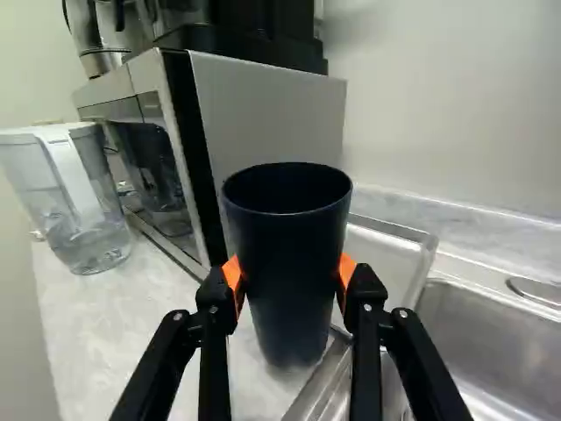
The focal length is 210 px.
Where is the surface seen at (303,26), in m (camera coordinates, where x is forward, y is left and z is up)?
(0.342, -0.026, 0.320)

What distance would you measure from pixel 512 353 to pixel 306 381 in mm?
358

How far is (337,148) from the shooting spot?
475mm

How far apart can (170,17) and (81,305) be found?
49.7 cm

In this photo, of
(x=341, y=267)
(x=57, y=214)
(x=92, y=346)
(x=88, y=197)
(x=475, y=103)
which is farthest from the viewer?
(x=475, y=103)

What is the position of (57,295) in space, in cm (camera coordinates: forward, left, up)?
(35.4, 40.2, -13.2)

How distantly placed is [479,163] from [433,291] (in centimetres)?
26.3

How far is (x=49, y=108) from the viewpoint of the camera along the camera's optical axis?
527 mm

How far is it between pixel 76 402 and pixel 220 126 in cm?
34.1

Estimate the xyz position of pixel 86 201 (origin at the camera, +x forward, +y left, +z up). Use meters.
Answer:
(0.295, 0.288, 0.026)

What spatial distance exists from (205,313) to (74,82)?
0.810 m

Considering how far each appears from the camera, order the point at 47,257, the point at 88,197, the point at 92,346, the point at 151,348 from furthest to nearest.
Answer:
the point at 47,257
the point at 88,197
the point at 92,346
the point at 151,348

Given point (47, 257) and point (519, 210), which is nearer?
point (519, 210)

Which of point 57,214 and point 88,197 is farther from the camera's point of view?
point 57,214

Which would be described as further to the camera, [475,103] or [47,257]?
[47,257]

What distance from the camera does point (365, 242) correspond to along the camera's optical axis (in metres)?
0.476

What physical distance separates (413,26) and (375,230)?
0.411m

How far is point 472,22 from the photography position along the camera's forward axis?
33.2cm

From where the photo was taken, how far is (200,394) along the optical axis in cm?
8.4

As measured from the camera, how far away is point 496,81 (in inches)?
13.45

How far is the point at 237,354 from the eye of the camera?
0.260m

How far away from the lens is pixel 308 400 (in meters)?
0.215

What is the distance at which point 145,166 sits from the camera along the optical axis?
0.323 metres
